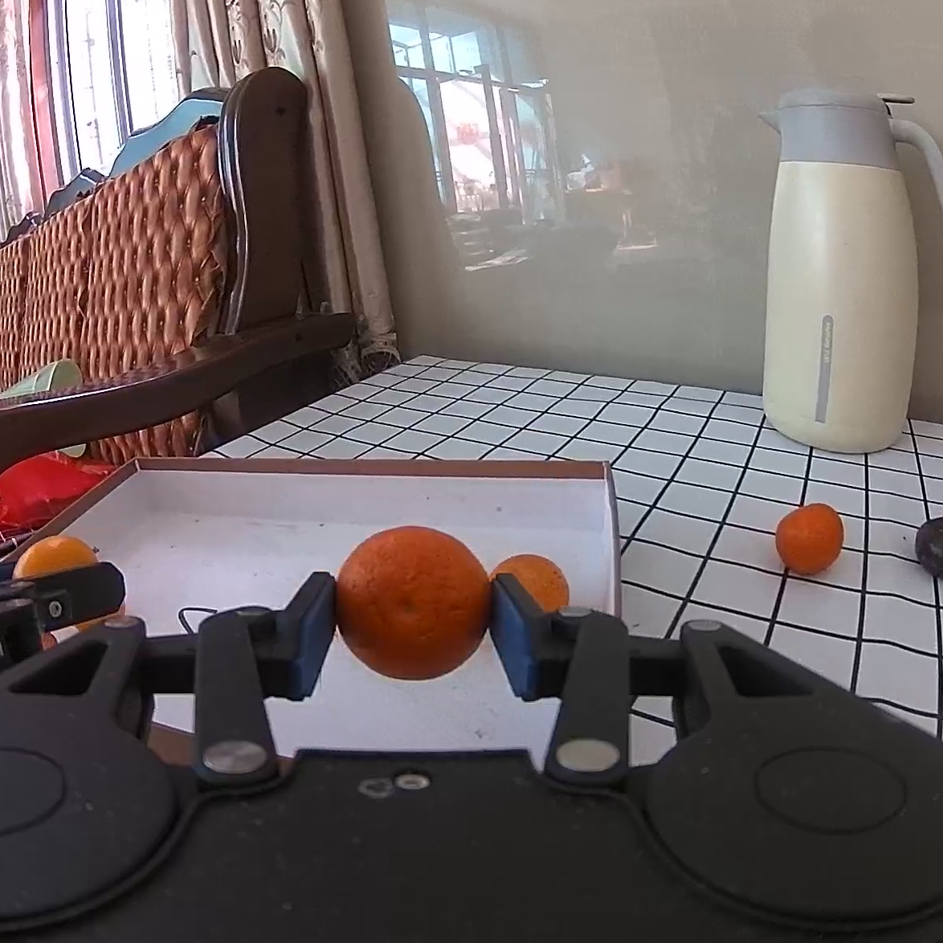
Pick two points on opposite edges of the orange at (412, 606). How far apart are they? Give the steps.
Actual span ~ 3.5 cm
Edge pixels: (412, 526), (412, 679)
Span in pixels = 679 - 526 = 153 px
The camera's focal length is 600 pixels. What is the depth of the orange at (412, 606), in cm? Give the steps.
Distance from the camera = focal length * actual span / span in pixels = 600 * 3.5 / 153 = 13.7 cm
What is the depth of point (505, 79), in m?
0.580
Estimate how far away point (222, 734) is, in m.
0.060
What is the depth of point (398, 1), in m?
0.611
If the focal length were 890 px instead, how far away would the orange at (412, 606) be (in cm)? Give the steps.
Distance from the camera = focal length * actual span / span in pixels = 890 * 3.5 / 153 = 20.4 cm
